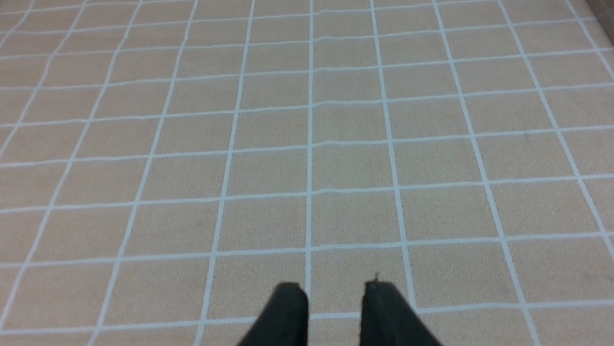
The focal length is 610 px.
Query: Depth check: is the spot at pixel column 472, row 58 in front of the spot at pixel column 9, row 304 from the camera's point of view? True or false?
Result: False.
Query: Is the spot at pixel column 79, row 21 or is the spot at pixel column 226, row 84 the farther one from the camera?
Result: The spot at pixel column 79, row 21.
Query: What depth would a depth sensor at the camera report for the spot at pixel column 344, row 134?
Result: Around 36.1 cm.
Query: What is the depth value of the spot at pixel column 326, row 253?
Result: Around 29.6 cm.
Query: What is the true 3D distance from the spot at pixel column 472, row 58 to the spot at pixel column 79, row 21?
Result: Around 30.7 cm.
